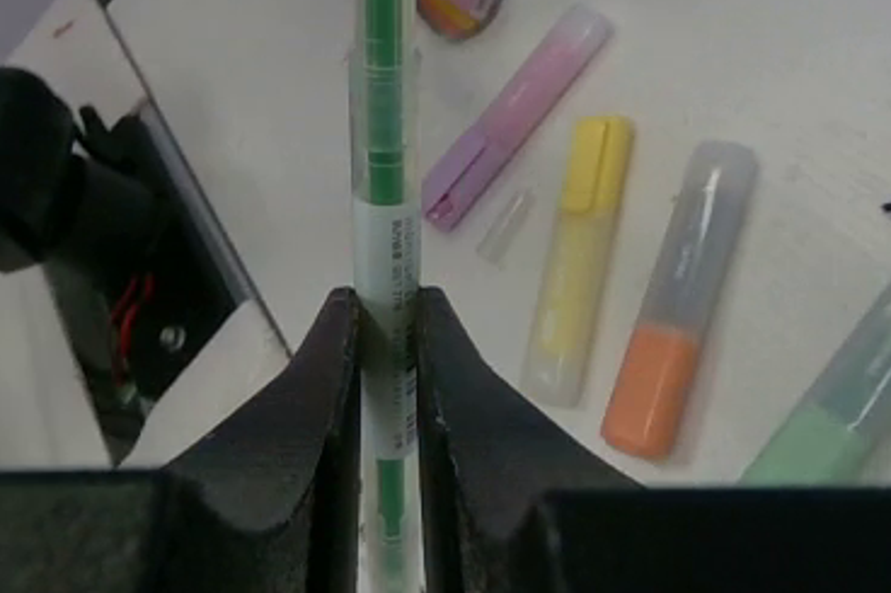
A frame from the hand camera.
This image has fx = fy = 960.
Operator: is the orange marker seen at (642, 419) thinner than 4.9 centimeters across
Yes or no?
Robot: Yes.
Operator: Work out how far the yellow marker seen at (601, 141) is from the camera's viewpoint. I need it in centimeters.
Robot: 37.8 centimeters.
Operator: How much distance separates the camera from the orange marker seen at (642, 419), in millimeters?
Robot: 322 millimeters.
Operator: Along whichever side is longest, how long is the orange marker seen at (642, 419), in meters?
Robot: 0.117 meters.
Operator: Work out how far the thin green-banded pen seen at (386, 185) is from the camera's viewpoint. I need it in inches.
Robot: 5.1 inches.
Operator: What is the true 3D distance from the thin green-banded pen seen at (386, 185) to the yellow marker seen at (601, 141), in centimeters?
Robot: 26.1 centimeters.
